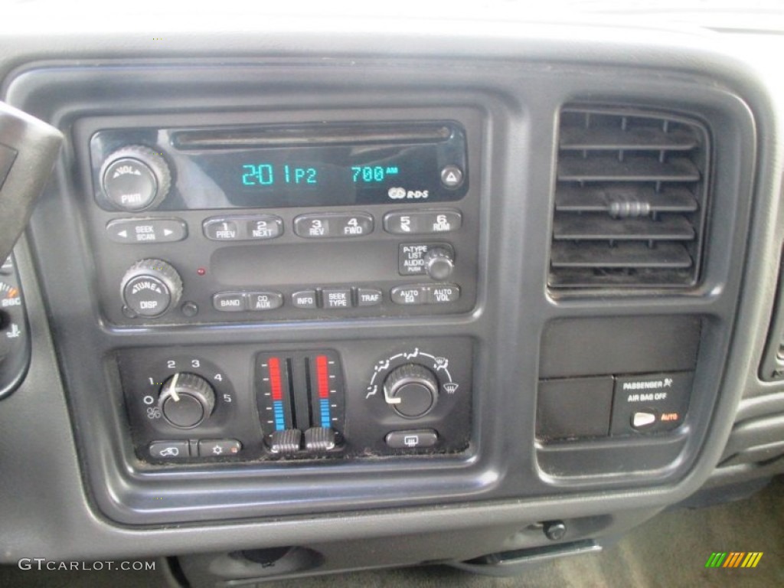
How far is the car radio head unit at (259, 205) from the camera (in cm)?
31.7
